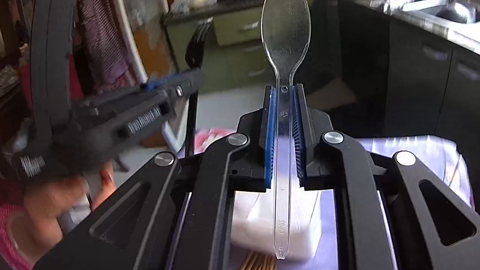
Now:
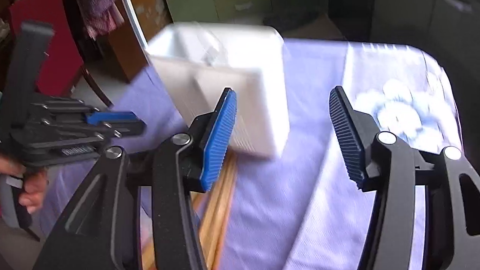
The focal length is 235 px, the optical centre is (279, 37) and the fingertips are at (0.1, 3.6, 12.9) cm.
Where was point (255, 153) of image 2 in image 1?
[289, 257]
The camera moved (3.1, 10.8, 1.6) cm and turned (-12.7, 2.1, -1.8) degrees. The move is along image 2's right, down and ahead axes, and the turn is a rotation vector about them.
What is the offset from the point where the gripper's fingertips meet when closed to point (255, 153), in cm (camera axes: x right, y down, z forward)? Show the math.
In image 1: (289, 257)
Lens distortion: too large to triangulate
Estimated depth ≈ 26.9 cm
Right of the camera ≈ -3.1 cm
Down from the camera ≈ 14.6 cm
From the fingertips = (right, down, depth) − fingertips = (-3.1, 14.6, 26.9) − (0.1, 3.6, 12.9) = (-3.2, 11.0, 14.0) cm
If I closed now, would that point be between the fingertips? no
